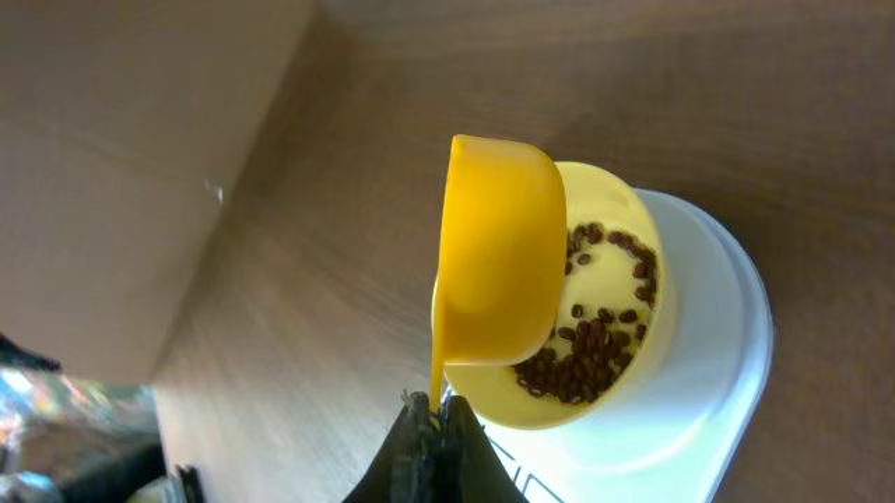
The gap from the gripper tips to the bowl seen at (614, 302) is around 14.4 cm.
To land the fingertips on the scoop seen at (499, 266), translate the gripper 1.3 cm to the right, 2.6 cm up and 1.9 cm forward.
